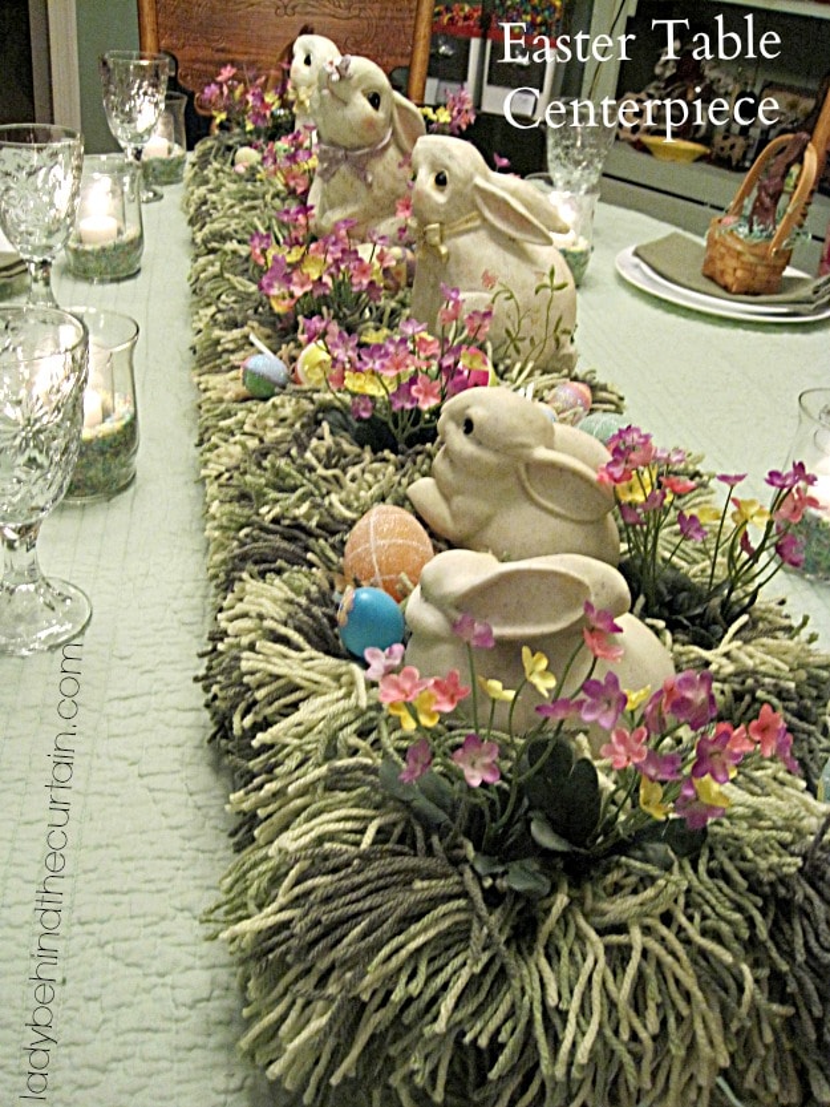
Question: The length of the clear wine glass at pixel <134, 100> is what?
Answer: Roughly 15.1 cm.

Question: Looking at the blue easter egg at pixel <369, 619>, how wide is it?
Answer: Roughly 3.6 cm.

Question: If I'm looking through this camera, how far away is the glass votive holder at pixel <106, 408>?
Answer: Roughly 111.0 cm.

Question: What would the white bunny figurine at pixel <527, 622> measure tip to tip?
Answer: Roughly 13.1 cm.

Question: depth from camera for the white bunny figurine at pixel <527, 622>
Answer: Roughly 82.6 cm.

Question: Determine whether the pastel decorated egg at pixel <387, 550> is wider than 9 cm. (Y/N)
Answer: N.

